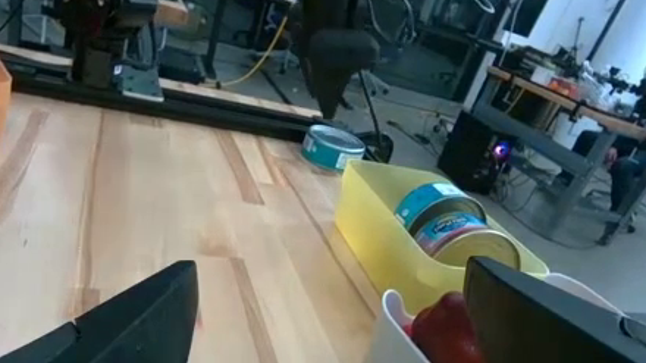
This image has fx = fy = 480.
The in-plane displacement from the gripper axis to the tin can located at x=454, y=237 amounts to 11 cm to the right and 10 cm down.
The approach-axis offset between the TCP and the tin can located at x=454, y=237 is 25 cm.
